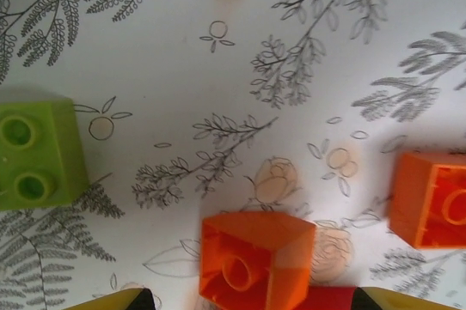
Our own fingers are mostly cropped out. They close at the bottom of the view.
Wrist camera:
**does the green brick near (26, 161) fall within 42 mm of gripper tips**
No

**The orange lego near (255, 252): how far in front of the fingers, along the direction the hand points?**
Roughly 1.9 cm

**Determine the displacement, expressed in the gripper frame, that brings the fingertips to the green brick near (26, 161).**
6.6 cm to the left, then 3.5 cm up, then 1.9 cm forward

